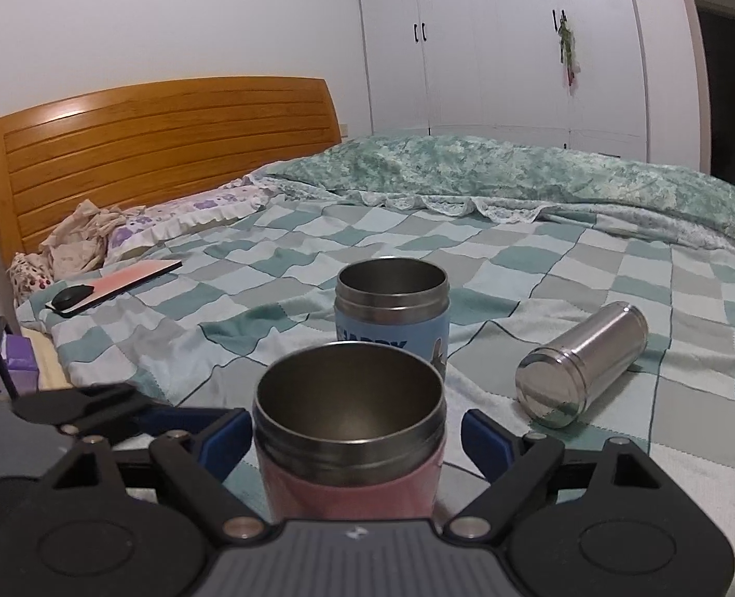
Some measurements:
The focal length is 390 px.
Do you have the wooden headboard in sight? Return a boolean. true
nearer the camera? the surface at [298, 291] or the surface at [314, 185] surface at [298, 291]
Tell me the distance from the viewpoint to the surface at [110, 250]. [centimeters] Digits only. 86
Give the pixel coordinates of the rumpled green quilt. [539, 171]
is there a mouse here
Return a boolean. true
